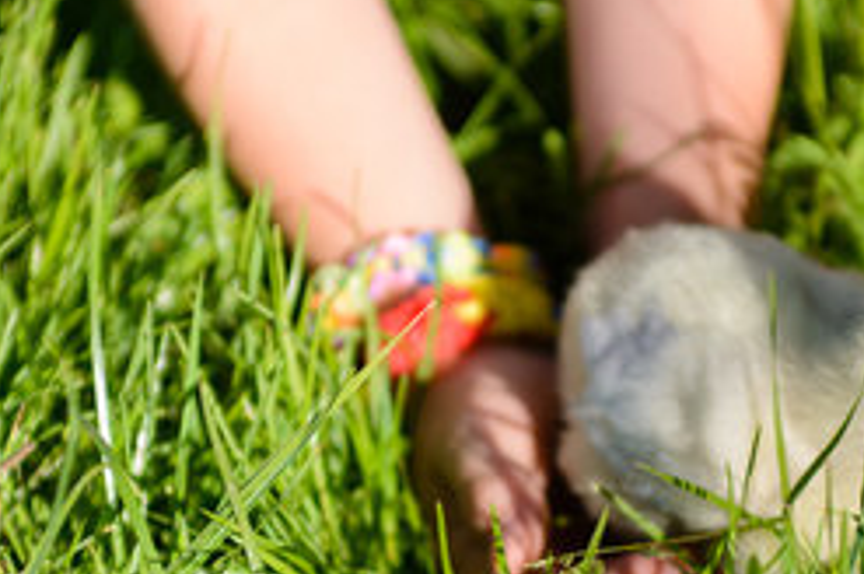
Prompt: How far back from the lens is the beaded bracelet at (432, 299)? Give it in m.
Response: 0.598 m

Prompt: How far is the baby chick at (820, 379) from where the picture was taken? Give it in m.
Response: 0.538 m

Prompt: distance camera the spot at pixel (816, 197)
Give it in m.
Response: 0.659 m

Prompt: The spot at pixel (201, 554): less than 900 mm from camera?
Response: yes

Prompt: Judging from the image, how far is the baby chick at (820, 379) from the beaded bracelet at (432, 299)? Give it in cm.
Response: 10.2 cm

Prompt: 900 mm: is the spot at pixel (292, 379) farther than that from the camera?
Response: no

